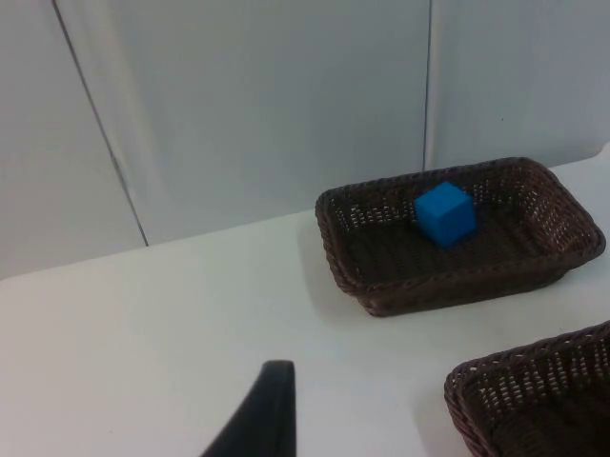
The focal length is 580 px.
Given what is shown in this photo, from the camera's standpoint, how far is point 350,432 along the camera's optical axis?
1.828 ft

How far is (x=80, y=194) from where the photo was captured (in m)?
0.718

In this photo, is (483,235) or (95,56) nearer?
(95,56)

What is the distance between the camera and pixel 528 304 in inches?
25.78

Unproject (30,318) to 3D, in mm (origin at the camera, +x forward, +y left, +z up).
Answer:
(709, 334, -95)

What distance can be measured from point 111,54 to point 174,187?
0.593 feet

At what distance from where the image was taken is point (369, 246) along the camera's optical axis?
725 mm

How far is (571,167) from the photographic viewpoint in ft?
2.764

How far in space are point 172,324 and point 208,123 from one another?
9.51 inches

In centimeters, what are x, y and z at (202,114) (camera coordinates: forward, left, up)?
(69.0, 12.5, 14.7)

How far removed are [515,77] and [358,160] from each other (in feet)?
0.742

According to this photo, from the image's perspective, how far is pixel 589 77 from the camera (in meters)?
0.793

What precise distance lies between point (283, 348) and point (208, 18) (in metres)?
0.363

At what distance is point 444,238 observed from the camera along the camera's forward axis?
0.701m

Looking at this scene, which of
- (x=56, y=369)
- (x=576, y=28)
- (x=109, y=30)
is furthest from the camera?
(x=576, y=28)

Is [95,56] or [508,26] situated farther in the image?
[508,26]

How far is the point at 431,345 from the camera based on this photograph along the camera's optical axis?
0.625m
